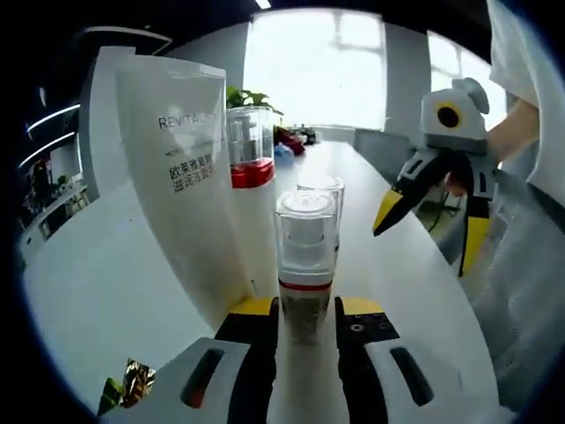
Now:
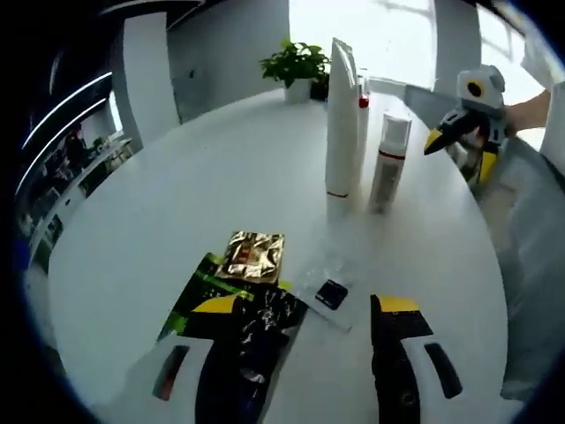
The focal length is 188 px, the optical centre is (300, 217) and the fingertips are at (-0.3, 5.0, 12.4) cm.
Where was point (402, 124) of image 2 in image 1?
[315, 225]
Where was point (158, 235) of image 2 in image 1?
out of view
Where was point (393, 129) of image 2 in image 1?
[300, 236]
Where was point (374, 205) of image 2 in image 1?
[293, 339]
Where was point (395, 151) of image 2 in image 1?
[306, 278]
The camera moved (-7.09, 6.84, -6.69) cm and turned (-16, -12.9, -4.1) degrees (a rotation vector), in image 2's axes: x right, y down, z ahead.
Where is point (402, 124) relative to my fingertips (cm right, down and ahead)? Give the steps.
Same point in image 1: (315, 225)
Lens distortion: too large to triangulate
Depth ≈ 13.8 cm
Right of the camera ≈ 9.3 cm
Down from the camera ≈ -8.6 cm
From the fingertips = (right, down, depth) − fingertips = (9.3, -8.6, 13.8) − (-0.3, 5.0, 12.4) = (9.6, -13.6, 1.4) cm
Between the fingers? no
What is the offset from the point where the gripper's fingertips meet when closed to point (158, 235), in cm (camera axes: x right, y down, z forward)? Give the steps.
Same point in image 1: out of view, so can't triangulate
Depth ≈ 20.9 cm
Right of the camera ≈ -20.3 cm
Down from the camera ≈ 2.5 cm
From the fingertips = (right, down, depth) − fingertips = (-20.3, 2.5, 20.9) − (-0.3, 5.0, 12.4) = (-20.0, -2.5, 8.5) cm
Between the fingers? no
